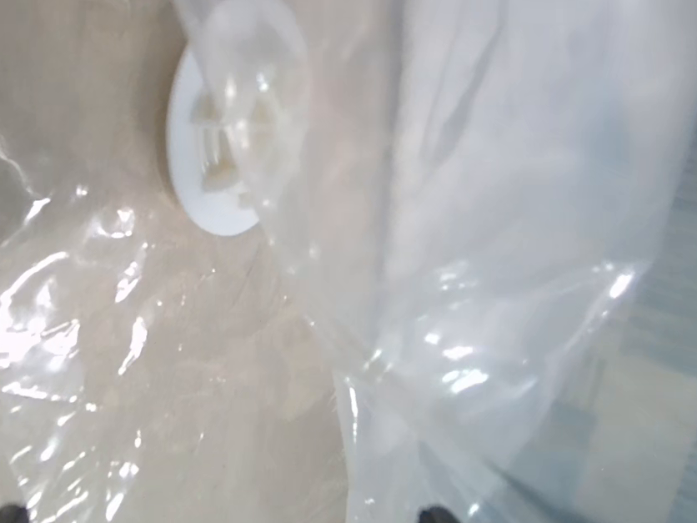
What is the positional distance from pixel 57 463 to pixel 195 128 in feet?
0.246

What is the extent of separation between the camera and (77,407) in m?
0.114

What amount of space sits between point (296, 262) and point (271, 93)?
0.055 m

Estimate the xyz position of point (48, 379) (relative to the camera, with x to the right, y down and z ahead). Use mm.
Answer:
(-60, 22, 105)

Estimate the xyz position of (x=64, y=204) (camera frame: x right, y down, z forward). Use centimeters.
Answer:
(-5.4, -1.0, 9.7)

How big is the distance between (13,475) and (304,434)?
0.133 m

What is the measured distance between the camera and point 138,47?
0.335 ft

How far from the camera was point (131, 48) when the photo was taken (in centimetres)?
10.0

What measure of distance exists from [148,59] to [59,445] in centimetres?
7.8

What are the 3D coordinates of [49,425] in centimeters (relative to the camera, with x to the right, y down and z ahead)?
(-6.2, 3.2, 10.8)

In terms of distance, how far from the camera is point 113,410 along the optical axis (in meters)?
0.124

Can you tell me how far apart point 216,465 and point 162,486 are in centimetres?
2.5

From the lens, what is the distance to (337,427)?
0.836 ft

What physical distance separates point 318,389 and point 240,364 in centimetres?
6.3

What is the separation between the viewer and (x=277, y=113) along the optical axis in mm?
150

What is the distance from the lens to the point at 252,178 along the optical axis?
0.148 metres

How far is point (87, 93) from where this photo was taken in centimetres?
9.4

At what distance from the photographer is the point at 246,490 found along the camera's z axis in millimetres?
195
